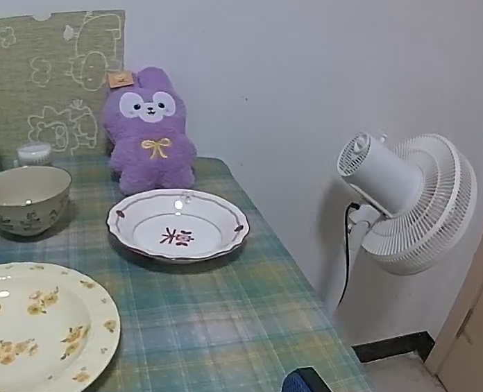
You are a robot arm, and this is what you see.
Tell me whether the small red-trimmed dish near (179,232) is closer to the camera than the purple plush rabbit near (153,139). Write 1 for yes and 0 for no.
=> 1
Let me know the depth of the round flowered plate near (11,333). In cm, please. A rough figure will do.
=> Around 34 cm
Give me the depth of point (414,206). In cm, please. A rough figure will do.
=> Around 76 cm
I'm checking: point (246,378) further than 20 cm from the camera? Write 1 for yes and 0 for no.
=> 1
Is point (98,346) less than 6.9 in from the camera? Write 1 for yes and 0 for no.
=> 0
